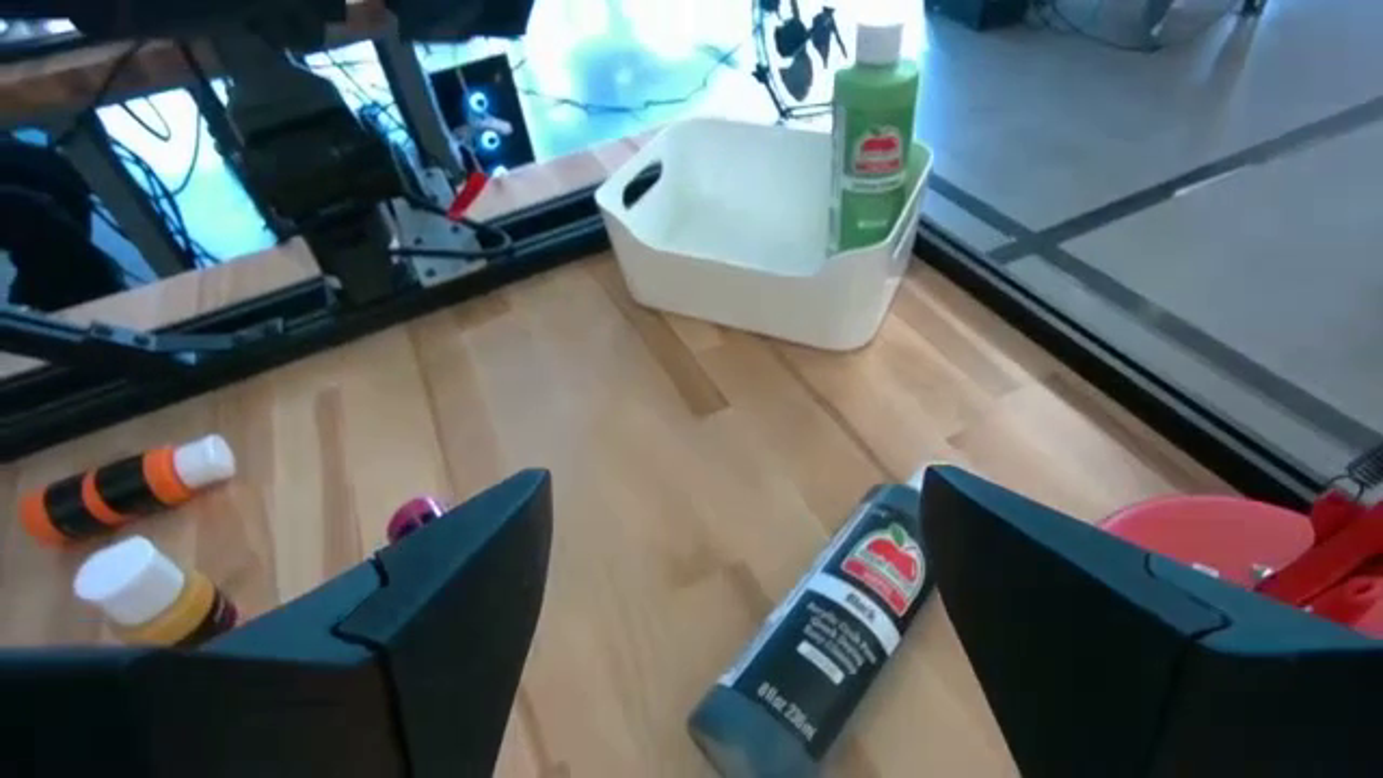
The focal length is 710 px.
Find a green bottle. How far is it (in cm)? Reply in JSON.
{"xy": [876, 85], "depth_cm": 40.1}
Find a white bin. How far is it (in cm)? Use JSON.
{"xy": [718, 234], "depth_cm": 54.3}
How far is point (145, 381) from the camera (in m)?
0.472
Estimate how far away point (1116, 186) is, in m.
2.024
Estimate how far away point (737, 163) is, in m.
0.527
